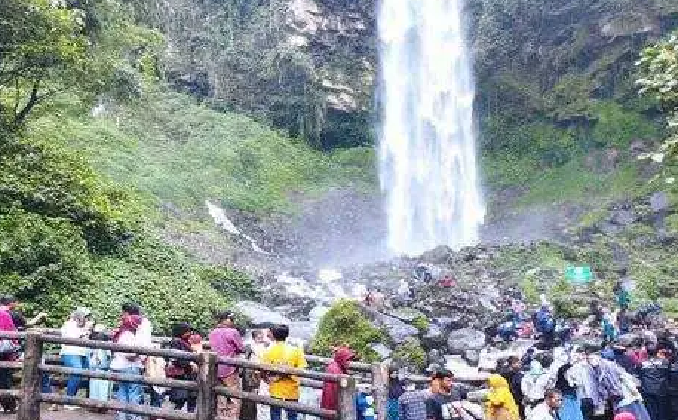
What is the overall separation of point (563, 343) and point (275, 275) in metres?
13.6

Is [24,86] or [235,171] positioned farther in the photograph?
[235,171]

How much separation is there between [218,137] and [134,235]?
77.8 ft

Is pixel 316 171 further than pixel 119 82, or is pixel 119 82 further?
pixel 316 171

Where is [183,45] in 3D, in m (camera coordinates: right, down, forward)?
(-9.24, -9.75, 44.19)

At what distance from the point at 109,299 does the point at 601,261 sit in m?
21.5

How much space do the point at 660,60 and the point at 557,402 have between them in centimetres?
411

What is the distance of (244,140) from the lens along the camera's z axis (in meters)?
42.4

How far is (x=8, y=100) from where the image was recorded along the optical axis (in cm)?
1923

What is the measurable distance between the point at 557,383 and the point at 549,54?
38.5m

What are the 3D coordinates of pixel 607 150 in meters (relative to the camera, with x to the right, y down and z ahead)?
(14.35, -3.16, 40.76)

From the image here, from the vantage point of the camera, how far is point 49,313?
42.1 feet

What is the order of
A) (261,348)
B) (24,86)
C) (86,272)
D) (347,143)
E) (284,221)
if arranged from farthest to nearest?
(347,143), (284,221), (24,86), (86,272), (261,348)

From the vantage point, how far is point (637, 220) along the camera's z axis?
34.4 metres

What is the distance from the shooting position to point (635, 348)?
11977 millimetres

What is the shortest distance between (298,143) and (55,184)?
3046 cm

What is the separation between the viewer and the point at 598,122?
41513mm

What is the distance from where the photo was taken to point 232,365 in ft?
22.7

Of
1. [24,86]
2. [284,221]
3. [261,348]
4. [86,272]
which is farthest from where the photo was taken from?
[284,221]

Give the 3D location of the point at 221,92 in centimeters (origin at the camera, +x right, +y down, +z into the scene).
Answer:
(-694, -692, 4409)

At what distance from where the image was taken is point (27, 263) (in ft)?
43.1

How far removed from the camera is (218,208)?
1441 inches
